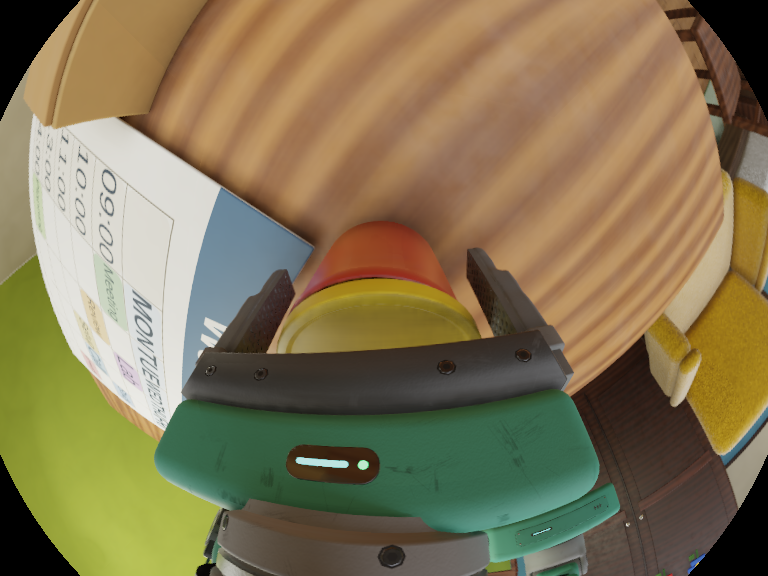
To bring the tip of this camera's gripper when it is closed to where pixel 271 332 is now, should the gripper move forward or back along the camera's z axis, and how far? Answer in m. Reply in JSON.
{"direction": "back", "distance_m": 0.028}

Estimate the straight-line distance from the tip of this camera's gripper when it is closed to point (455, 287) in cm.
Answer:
8.2

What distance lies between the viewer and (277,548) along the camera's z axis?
0.067 ft

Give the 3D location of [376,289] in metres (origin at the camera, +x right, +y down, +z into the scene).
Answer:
(-0.003, 0.001, 0.090)

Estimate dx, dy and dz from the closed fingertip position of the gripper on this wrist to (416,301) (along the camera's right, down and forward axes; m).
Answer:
(0.017, 0.015, -0.061)

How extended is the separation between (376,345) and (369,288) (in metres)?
0.031

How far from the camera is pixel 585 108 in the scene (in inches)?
4.47

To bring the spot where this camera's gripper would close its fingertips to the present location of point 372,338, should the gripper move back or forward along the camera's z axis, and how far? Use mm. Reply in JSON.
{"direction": "back", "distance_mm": 47}

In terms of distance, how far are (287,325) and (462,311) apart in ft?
0.236

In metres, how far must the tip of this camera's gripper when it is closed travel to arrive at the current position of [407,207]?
0.053

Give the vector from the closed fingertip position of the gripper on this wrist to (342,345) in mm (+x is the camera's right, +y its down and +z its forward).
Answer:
(-13, 35, -44)

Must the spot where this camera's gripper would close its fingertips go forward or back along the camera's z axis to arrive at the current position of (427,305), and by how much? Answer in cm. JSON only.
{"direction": "back", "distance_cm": 6.0}

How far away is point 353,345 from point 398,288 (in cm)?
3.6

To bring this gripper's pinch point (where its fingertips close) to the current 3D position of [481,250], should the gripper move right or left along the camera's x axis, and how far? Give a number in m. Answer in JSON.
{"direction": "right", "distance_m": 0.061}

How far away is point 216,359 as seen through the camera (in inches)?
2.70

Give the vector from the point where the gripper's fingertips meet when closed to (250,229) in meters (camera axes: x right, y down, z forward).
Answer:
(-0.094, -0.033, 0.013)

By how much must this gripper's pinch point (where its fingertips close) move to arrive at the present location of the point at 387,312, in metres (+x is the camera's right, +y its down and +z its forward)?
(0.006, 0.019, -0.056)

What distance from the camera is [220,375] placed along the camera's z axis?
0.205 ft

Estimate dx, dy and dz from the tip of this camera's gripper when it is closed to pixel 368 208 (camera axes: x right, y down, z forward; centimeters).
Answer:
(-0.6, -4.5, 1.7)

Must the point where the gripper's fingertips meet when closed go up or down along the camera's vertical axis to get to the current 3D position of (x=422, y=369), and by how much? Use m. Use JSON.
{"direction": "down", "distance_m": 0.030}
